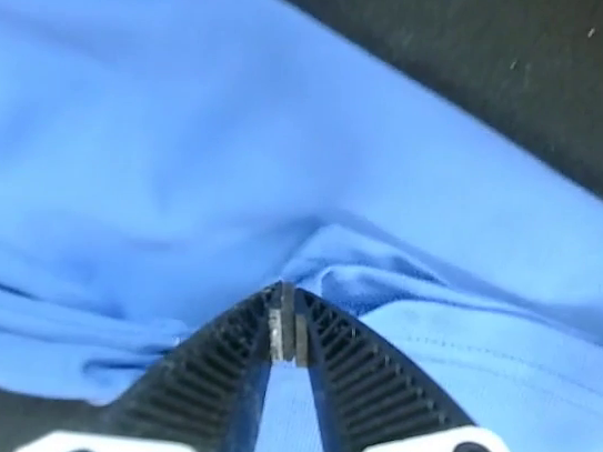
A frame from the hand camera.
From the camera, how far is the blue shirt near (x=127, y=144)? 144 mm
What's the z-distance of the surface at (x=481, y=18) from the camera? 150 mm
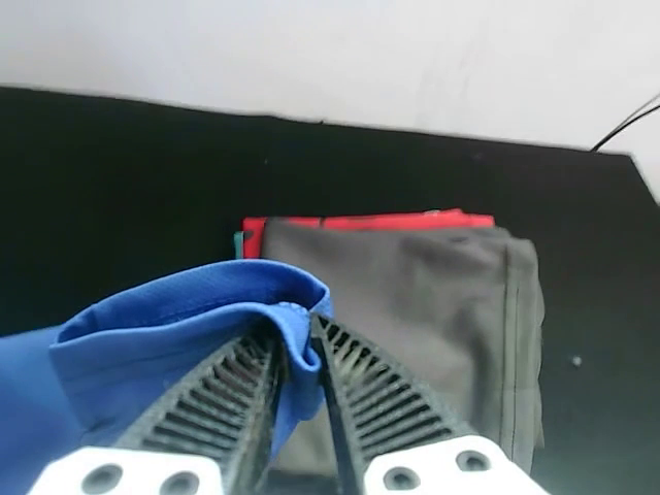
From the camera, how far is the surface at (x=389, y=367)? 103 mm
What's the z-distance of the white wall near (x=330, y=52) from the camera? 389 mm
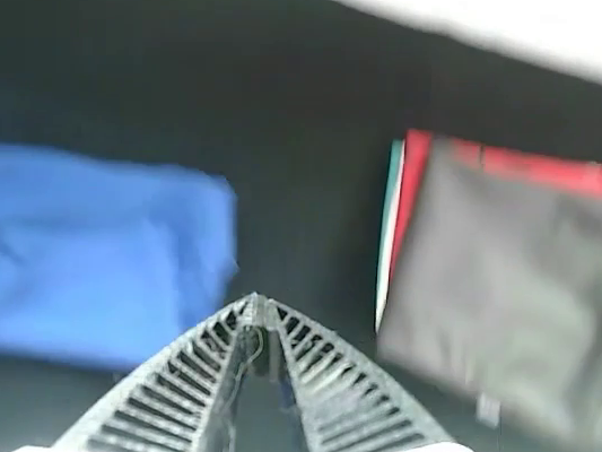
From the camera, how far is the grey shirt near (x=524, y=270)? 347 mm
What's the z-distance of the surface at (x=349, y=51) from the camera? 441 mm
